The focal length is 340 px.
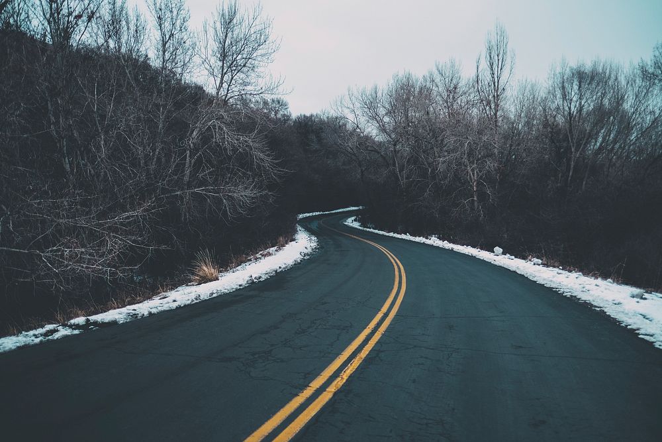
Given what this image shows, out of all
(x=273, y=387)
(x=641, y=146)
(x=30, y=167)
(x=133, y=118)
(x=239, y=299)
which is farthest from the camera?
(x=641, y=146)

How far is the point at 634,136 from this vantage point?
24.8m

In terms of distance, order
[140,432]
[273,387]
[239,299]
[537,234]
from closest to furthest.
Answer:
[140,432] → [273,387] → [239,299] → [537,234]

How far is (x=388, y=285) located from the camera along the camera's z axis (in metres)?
8.77

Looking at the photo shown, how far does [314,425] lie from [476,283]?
761 centimetres

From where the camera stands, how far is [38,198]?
26.9 feet

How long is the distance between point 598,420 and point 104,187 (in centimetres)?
1398

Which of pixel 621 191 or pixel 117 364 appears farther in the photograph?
pixel 621 191

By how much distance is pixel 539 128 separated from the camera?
25.9m

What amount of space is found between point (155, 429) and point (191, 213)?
45.6 ft

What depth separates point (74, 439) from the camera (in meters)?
2.64

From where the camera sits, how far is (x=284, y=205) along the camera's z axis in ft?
96.6

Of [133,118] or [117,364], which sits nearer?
[117,364]

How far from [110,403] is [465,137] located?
76.8 ft

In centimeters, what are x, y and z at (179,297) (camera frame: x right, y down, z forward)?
(-323, 164, 720)

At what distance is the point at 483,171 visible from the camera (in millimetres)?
22188

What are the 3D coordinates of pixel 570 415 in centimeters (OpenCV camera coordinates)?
(224, 182, 316)

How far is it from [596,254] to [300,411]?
1531cm

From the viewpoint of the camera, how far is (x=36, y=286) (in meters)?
9.18

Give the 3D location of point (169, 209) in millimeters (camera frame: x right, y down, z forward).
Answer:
(-7003, -516, 14594)

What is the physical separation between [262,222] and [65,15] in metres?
13.4

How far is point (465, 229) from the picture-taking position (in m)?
23.1

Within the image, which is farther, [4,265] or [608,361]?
[4,265]
